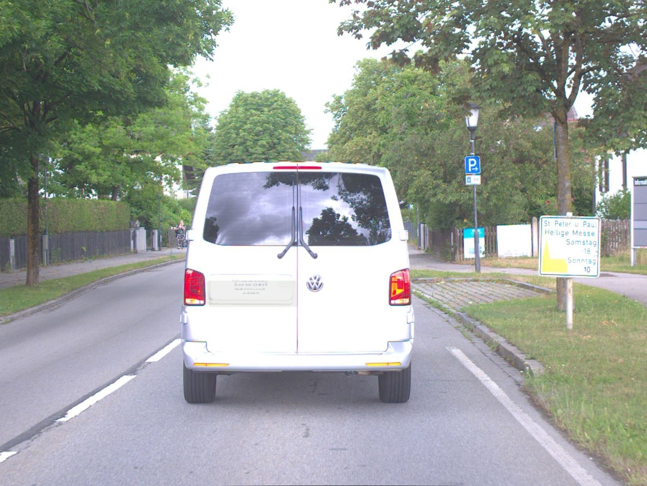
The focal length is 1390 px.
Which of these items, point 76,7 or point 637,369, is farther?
point 76,7

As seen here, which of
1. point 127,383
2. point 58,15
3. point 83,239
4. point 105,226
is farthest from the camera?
point 105,226

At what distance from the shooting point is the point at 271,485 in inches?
315

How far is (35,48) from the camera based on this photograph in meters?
20.7

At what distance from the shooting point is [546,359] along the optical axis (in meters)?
13.9

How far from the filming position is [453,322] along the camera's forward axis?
20.6m

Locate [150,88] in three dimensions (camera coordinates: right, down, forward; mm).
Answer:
(-3924, -3484, 31428)

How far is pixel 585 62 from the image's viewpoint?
20243 mm

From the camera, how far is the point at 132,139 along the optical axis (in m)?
61.3

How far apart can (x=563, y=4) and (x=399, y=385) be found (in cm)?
1173

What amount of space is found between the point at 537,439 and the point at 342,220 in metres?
2.15

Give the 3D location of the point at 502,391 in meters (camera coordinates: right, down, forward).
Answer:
(1.59, 1.31, 12.28)

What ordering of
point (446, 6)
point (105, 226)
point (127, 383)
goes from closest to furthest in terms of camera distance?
1. point (127, 383)
2. point (446, 6)
3. point (105, 226)

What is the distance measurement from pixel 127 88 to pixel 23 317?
8732mm

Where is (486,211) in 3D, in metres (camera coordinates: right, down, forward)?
(4.75, -0.92, 40.42)

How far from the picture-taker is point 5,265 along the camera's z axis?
1595 inches

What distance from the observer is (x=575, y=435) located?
9.78 m

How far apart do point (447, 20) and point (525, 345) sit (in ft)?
15.4

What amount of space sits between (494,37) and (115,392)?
292 inches

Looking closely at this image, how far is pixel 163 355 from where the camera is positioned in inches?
617

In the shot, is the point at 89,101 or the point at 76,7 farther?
the point at 89,101

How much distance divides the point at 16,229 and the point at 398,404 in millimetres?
32742

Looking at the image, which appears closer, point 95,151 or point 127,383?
point 127,383
